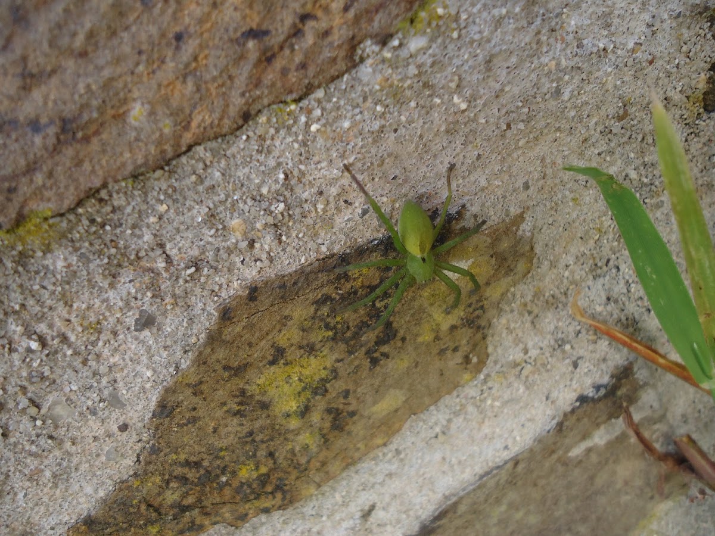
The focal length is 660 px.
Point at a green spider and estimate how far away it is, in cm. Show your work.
Location: (413, 252)
Edge pixels: (376, 328), (450, 164)
Size in pixels = sqrt((450 - 376)^2 + (328 - 164)^2) = 180 px
Actual size ≈ 3.2 cm
Depth = focal length * actual size / size in pixels = 660 * 3.2 / 180 = 11.7 cm
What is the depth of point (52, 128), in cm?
9.2
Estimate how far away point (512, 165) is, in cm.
11.7
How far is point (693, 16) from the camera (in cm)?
11.2
